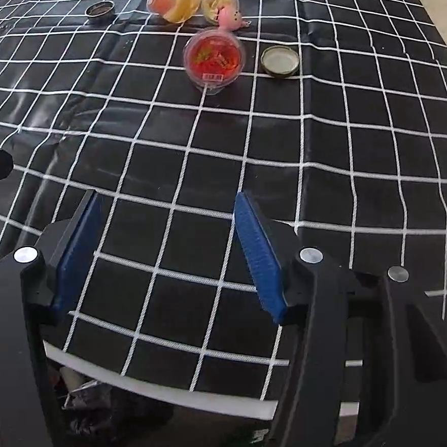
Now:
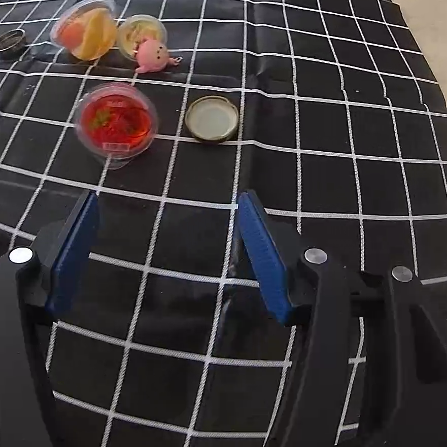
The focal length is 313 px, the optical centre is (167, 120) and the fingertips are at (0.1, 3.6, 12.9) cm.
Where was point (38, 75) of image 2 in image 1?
[134, 33]
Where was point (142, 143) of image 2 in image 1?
[232, 75]
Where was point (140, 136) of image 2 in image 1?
[231, 68]
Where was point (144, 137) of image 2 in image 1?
[234, 69]
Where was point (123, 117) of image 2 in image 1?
[220, 53]
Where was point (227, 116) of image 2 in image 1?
[290, 59]
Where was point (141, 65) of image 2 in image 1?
[222, 25]
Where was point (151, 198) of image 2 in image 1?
[242, 114]
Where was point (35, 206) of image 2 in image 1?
[148, 123]
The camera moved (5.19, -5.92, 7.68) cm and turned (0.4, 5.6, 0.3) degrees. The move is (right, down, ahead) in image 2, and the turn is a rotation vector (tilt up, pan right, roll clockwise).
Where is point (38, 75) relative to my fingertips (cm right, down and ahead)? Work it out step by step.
Match in image 1: (134, 33)
Lens distortion: too large to triangulate
Estimated depth ≈ 29.7 cm
Right of the camera ≈ -13.2 cm
Down from the camera ≈ -4.6 cm
Offset = (right, down, depth) − fingertips = (-13.2, -4.6, 29.7) − (0.1, 3.6, 12.9) = (-13.3, -8.2, 16.8) cm
Is that point where the fingertips would close? no
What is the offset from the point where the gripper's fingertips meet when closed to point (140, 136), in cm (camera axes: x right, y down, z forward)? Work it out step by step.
Match in image 1: (231, 68)
Lens distortion: small
Without the rotation = (231, 68) rotated by (-0.4, -5.6, -0.3) degrees = (199, 71)
Disparity in y = 71 − 136 = -65 px
Pixels from centre = 71 − 120 = -49 px
Depth = (focal length × move down − pixels from centre × move ahead) / disparity = (313 × (-5.92) − (-49) × 7.68) / (-65) = (-1852.96 − (-376.32)) / (-65) = -1476.64 / (-65) = 22.7 cm
Right of the camera = (x − centre x) × depth / focal length = (140 − 167) × 22.7 / 313 = -2.0 cm
Down from the camera = (y − centre y) × depth / focal length = (136 − 120) × 22.7 / 313 = 1.2 cm
Offset = (right, down, depth) − fingertips = (-2.0, 1.2, 22.7) − (0.1, 3.6, 12.9) = (-2.1, -2.4, 9.8) cm
Is that point where the fingertips would close? no
